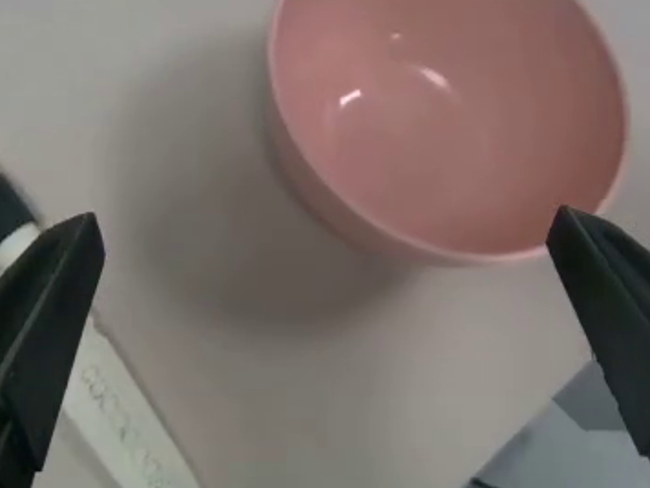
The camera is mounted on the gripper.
the point at (466, 6) depth (from camera) (centimeters): 29.0
the point at (387, 278) depth estimate (centimeters): 28.5
distance from camera to the point at (178, 187) (centimeters): 27.1
depth at the point at (351, 298) (centimeters): 27.6
